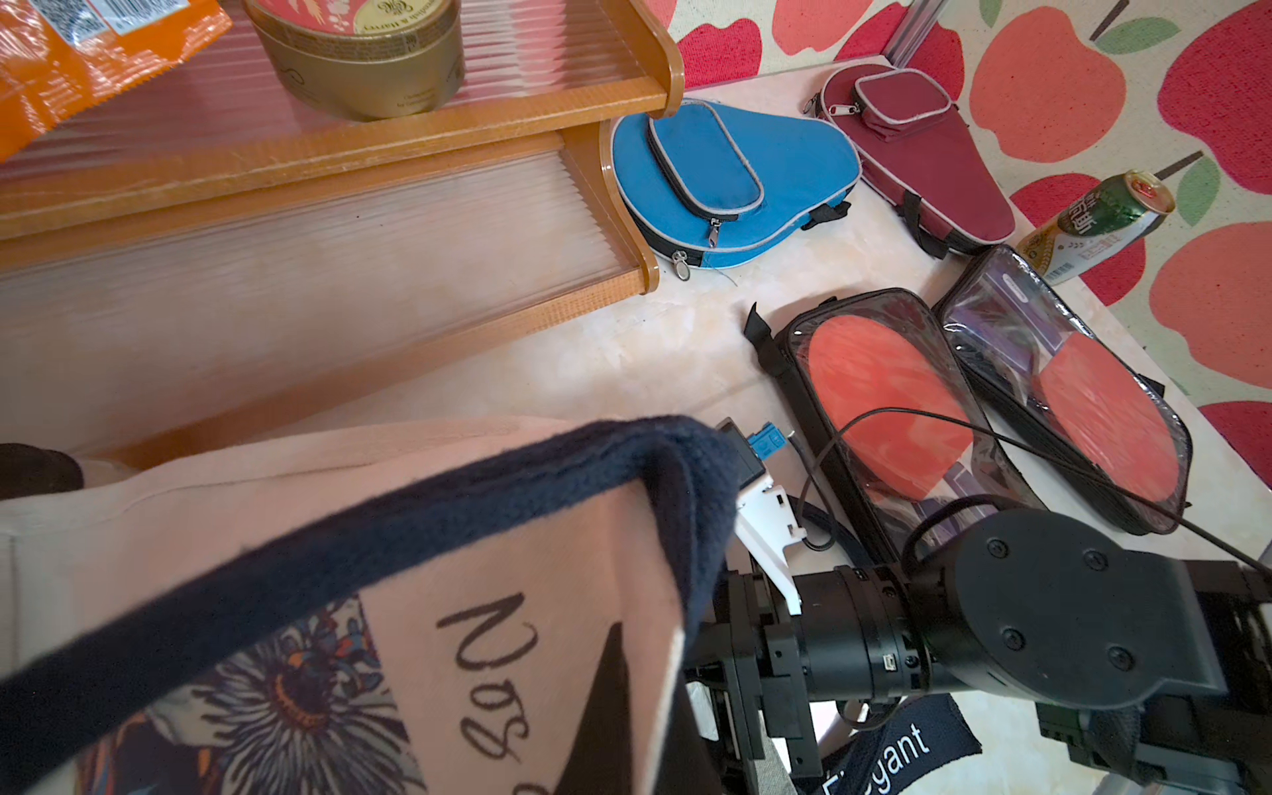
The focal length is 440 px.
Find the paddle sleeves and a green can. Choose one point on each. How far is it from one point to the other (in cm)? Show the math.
Paddle sleeves: at (888, 393), depth ~ 38.3 cm
Green can: at (1094, 220), depth ~ 44.8 cm
Offset across the image ~ 29.5 cm
Depth offset = 44.8 - 38.3 = 6.5 cm
Straight-line distance = sqrt(offset across the image**2 + depth offset**2) = sqrt(29.5**2 + 6.5**2) = 30.2 cm
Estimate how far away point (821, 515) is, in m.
0.35
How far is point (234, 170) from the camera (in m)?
0.20
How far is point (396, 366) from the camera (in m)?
0.33
